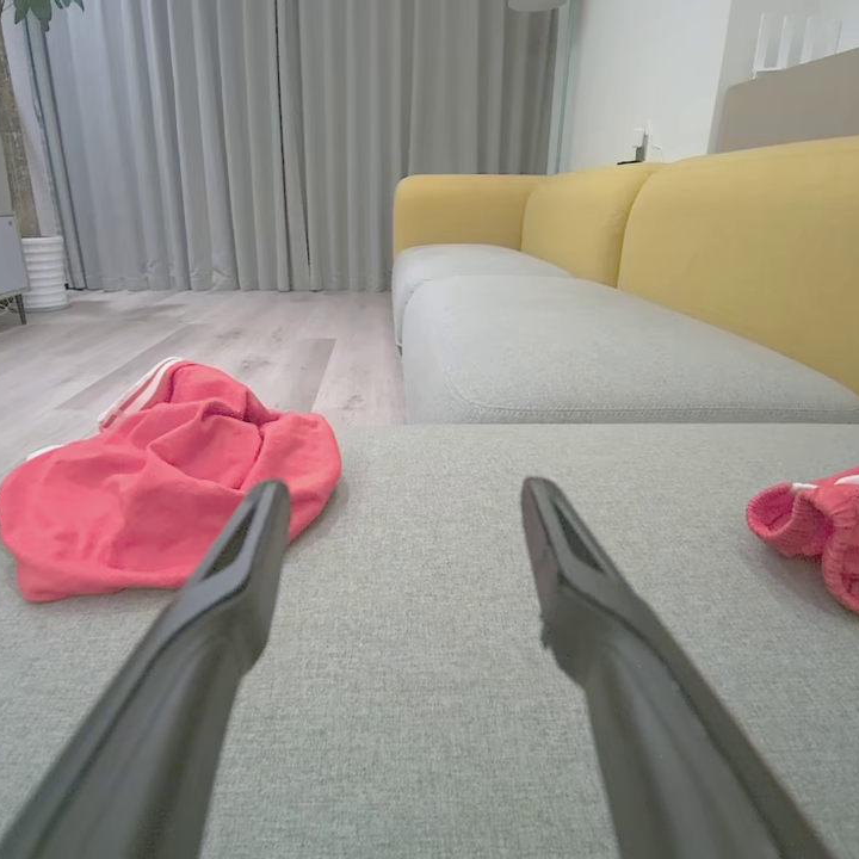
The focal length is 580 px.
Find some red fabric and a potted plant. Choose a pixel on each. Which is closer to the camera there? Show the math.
Red fabric: at (115, 505), depth ≈ 33.1 cm
Potted plant: at (47, 296), depth ≈ 298.2 cm
Comparison: 33.1 < 298.2
Closer to the camera: red fabric
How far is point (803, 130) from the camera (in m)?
1.353
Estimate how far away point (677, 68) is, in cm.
191.7
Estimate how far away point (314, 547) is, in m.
0.321
